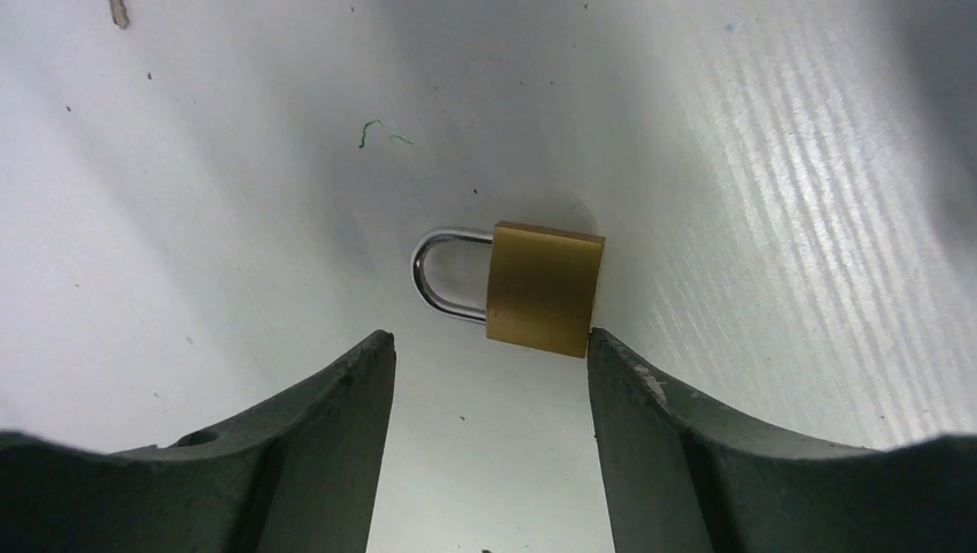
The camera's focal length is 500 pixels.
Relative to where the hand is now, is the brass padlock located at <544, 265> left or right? right
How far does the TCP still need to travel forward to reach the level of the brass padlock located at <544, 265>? roughly 0.9 cm
